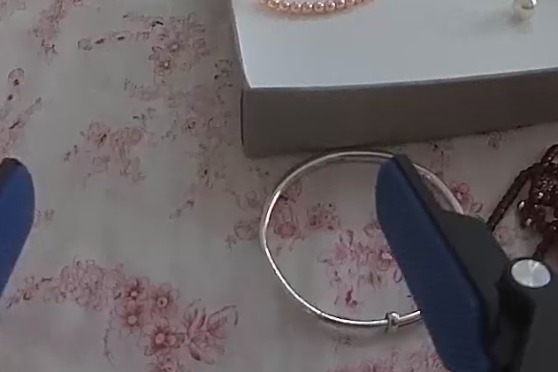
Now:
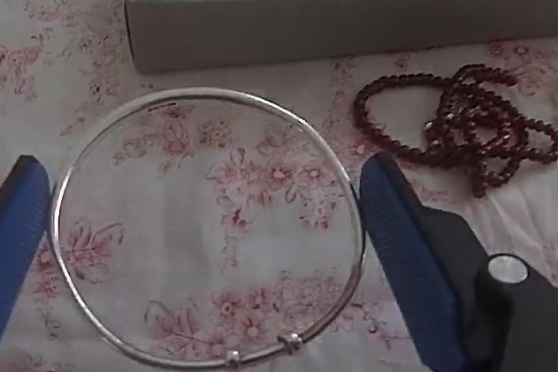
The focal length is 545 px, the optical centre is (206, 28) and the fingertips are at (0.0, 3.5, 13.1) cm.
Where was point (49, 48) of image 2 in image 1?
[153, 128]
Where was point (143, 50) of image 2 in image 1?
[254, 136]
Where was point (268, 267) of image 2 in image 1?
[379, 344]
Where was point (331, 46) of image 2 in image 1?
[429, 129]
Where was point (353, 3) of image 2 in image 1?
[454, 90]
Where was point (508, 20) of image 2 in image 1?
out of view
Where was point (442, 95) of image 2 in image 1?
[533, 175]
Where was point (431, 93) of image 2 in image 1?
[524, 173]
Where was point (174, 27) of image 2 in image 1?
[287, 115]
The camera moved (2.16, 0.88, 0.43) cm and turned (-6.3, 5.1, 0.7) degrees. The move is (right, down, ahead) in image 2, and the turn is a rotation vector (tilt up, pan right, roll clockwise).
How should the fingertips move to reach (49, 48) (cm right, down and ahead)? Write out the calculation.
Match in image 1: (153, 128)
Lens distortion: too large to triangulate
Estimated depth ≈ 20.2 cm
Right of the camera ≈ -6.0 cm
Down from the camera ≈ 0.7 cm
From the fingertips = (right, down, depth) - fingertips = (-6.0, 0.7, 20.2) - (0.0, 3.5, 13.1) = (-6.0, -2.8, 7.1) cm
If I closed now, would that point be between the fingertips? no
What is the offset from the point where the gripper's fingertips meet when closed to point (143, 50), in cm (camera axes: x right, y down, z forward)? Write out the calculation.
Match in image 1: (254, 136)
Lens distortion: small
Corrected for the turn = (254, 136) rotated by (6.3, -5.1, -0.7) degrees = (206, 74)
Shift in x = 206 - 143 = 63 px
Pixels from centre = 206 - 206 = 0 px
Depth = (focal length * move right - pixels from centre * move ahead) / shift = (545 * 2.16 - 0 * 0.43) / 63 = (1177.2 - 0) / 63 = 1177.2 / 63 = 18.7 cm
Right of the camera = (x - centre x) * depth / focal length = (143 - 206) * 18.7 / 545 = -2.2 cm
Down from the camera = (y - centre y) * depth / focal length = (50 - 28) * 18.7 / 545 = 0.8 cm
From the fingertips = (right, down, depth) - fingertips = (-2.2, 0.8, 18.7) - (0.0, 3.5, 13.1) = (-2.2, -2.7, 5.6) cm
If I closed now, would that point be between the fingertips? no
